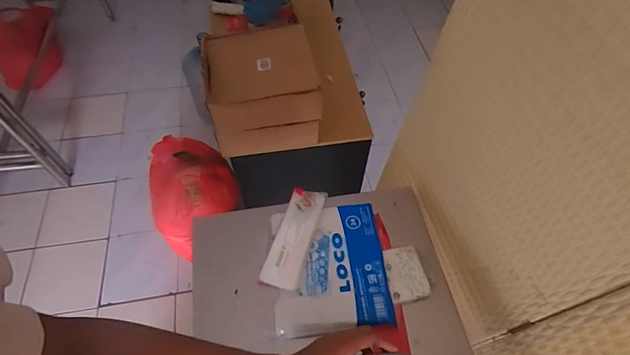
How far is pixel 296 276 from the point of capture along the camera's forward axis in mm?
728

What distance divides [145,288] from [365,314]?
115.3 centimetres

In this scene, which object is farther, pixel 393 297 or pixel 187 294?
pixel 187 294

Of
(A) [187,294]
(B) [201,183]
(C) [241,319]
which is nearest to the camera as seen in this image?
(C) [241,319]

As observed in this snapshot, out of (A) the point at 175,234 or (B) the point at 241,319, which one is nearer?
(B) the point at 241,319

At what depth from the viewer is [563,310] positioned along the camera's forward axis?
531 mm

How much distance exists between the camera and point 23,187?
5.361 ft

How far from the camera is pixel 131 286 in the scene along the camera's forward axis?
59.65 inches

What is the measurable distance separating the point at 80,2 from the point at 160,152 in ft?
4.548

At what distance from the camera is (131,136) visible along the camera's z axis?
1.860 metres

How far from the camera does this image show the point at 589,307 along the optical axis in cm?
48.5

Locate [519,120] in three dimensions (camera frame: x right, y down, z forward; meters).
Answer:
(0.305, -0.085, 0.560)

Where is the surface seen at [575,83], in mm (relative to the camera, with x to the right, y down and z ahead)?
(319, -115, 461)

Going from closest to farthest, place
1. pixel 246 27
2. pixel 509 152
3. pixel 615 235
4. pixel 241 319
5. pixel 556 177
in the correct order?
pixel 615 235, pixel 556 177, pixel 509 152, pixel 241 319, pixel 246 27

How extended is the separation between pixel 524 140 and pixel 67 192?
1858 mm

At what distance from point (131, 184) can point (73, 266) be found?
423 mm

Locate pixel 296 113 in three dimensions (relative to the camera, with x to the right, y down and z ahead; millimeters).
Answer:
(-43, -151, 891)

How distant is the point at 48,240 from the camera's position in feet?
5.303

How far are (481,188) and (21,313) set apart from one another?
0.679 meters

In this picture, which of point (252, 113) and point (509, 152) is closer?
point (509, 152)

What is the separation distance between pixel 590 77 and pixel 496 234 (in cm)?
29.9

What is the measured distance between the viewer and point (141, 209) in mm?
1719

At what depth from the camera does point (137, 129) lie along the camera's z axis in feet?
6.162
